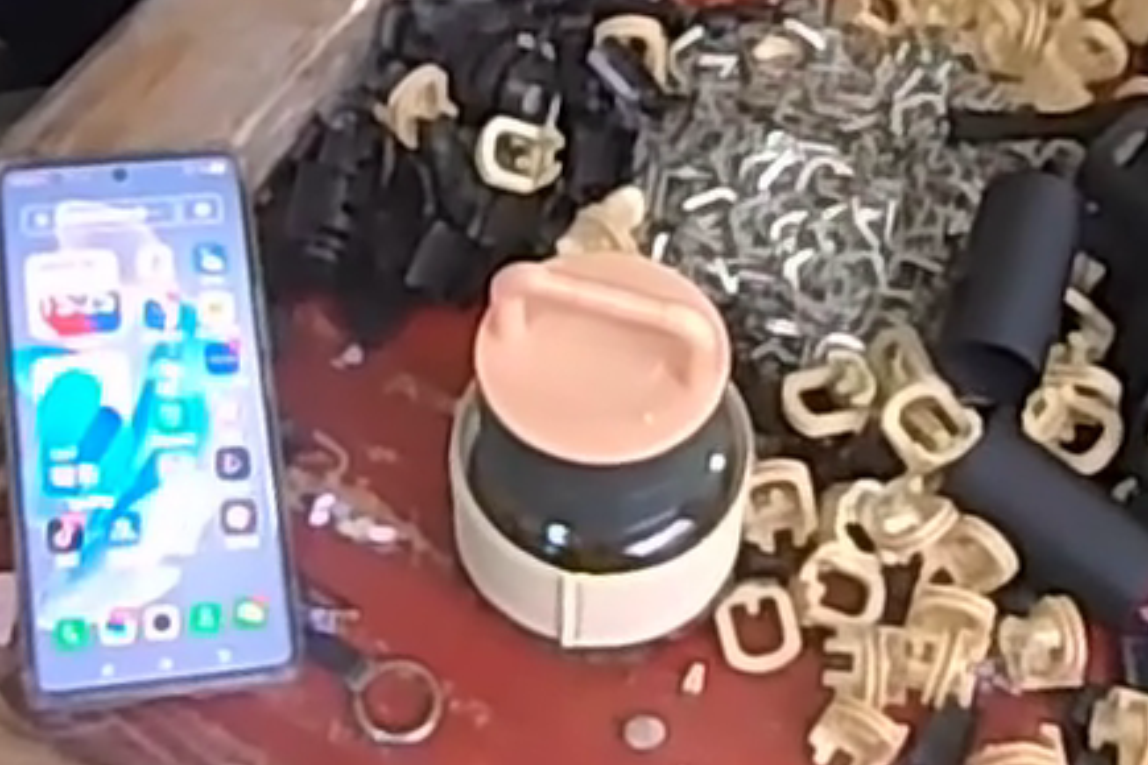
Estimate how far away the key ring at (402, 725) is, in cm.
50.0
